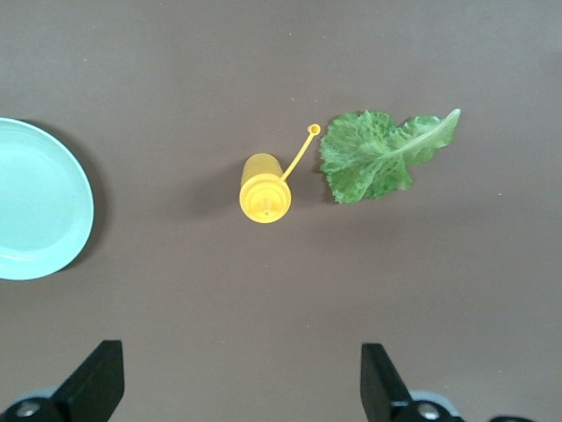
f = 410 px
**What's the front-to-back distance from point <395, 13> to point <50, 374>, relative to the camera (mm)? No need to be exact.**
98 millimetres

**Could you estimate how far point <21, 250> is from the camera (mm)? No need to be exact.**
506 millimetres

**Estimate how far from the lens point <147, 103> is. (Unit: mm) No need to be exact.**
475 millimetres

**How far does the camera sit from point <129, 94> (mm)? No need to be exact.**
471 millimetres

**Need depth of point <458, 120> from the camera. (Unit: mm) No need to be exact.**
510 millimetres

